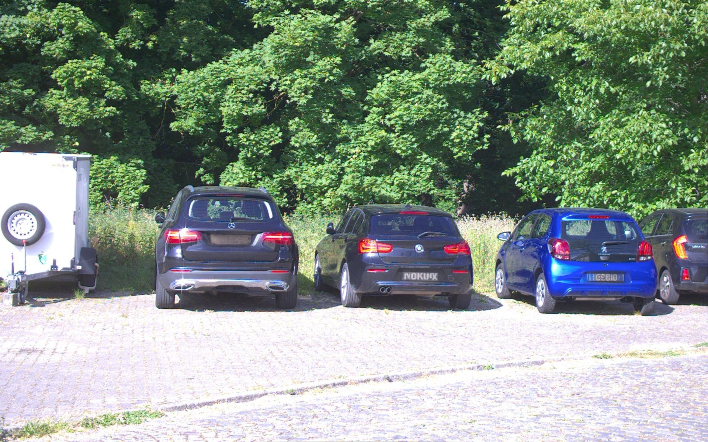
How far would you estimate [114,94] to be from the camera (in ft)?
105

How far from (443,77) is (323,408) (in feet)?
67.0

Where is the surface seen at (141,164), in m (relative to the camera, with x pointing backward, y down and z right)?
(-29.75, -1.22, -4.96)

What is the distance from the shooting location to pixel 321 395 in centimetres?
1016

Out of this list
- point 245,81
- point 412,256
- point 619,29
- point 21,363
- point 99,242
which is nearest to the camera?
point 21,363

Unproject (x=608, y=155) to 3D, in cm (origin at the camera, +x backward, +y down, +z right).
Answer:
(-2970, -143, 605)

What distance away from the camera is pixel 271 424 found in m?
8.65

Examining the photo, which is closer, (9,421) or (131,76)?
(9,421)

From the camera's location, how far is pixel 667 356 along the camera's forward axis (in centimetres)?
1336

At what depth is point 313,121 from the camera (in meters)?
30.4

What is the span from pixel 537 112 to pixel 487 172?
2.34 m

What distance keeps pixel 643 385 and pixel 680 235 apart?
889 cm

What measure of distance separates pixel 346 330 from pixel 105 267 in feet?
16.8

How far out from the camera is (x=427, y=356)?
41.4 ft

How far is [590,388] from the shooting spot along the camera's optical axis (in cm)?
1066

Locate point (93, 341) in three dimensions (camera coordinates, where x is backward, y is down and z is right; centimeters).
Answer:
(-1356, 133, -277)

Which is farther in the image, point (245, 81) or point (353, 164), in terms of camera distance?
point (245, 81)

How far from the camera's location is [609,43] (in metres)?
28.0

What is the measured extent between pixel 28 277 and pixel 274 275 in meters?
3.28

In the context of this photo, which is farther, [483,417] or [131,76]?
[131,76]

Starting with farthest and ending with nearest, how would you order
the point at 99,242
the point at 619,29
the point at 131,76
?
the point at 131,76 → the point at 619,29 → the point at 99,242

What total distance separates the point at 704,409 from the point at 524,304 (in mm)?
9066

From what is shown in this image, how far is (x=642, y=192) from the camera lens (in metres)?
29.0
